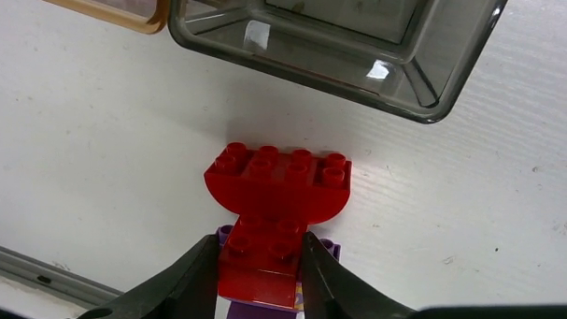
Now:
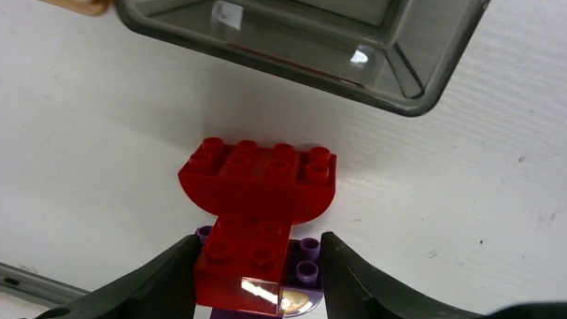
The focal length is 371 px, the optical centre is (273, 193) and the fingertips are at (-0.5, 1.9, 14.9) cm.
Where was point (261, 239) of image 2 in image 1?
[279, 236]
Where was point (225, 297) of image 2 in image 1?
[245, 289]
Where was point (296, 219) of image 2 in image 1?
[312, 219]
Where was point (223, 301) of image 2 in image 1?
[243, 293]
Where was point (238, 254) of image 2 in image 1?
[258, 248]
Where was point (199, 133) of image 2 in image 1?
[224, 137]
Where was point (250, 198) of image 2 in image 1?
[272, 197]
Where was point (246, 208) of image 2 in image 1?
[267, 206]
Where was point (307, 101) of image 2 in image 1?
[327, 108]
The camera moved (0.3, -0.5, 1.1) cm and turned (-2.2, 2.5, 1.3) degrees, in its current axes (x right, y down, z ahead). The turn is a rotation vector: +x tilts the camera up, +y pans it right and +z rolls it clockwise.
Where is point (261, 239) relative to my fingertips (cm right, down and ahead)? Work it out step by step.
In image 1: (279, 236)
Lens distortion: small
Corrected for the turn = (279, 236) rotated by (2.2, -2.5, -1.3) degrees = (264, 222)
Parallax in y = 222 - 239 = -17 px
Pixels from centre = 222 - 193 = 29 px
Depth = (focal length * move down - pixels from centre * move ahead) / parallax = (371 * (-0.5) - 29 * 1.1) / (-17) = (-185.5 - 31.9) / (-17) = -217.4 / (-17) = 12.8 cm
Right of the camera = (x - centre x) * depth / focal length = (261 - 273) * 12.8 / 371 = -0.4 cm
Down from the camera = (y - centre y) * depth / focal length = (239 - 193) * 12.8 / 371 = 1.6 cm
From the fingertips = (right, down, depth) - fingertips = (-0.4, 1.6, 12.8) - (-0.5, 1.9, 14.9) = (0.1, -0.3, -2.1) cm
Between the fingers? no
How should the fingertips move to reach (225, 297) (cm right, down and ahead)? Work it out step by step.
In image 1: (245, 289)
Lens distortion: small
Corrected for the turn = (245, 289) rotated by (2.2, -2.5, -1.3) degrees = (231, 275)
Parallax in y = 275 - 297 = -22 px
Pixels from centre = 275 - 193 = 82 px
Depth = (focal length * move down - pixels from centre * move ahead) / parallax = (371 * (-0.5) - 82 * 1.1) / (-22) = (-185.5 - 90.2) / (-22) = -275.7 / (-22) = 12.5 cm
Right of the camera = (x - centre x) * depth / focal length = (225 - 273) * 12.5 / 371 = -1.6 cm
Down from the camera = (y - centre y) * depth / focal length = (297 - 193) * 12.5 / 371 = 3.5 cm
From the fingertips = (right, down, depth) - fingertips = (-1.6, 3.5, 12.5) - (-0.5, 1.9, 14.9) = (-1.1, 1.6, -2.4) cm
Between the fingers? maybe
